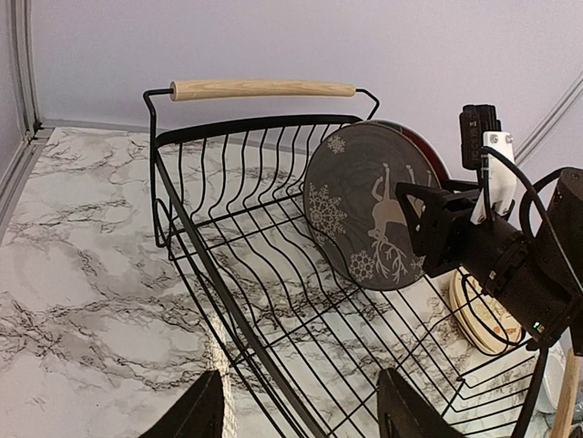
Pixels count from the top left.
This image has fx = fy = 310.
Determine whether point (377, 141) is positioned at a distance of less than 21 centimeters from the camera.
A: No
B: Yes

A

Is point (373, 345) located more distant from the camera compared to point (532, 127)?
A: No
B: Yes

A

i need the depth for point (432, 121)
A: 29.5 centimeters
B: 61.3 centimeters

B

Tell me the distance between point (373, 345) and point (163, 77).
A: 99.5 centimeters
B: 51.4 centimeters

B

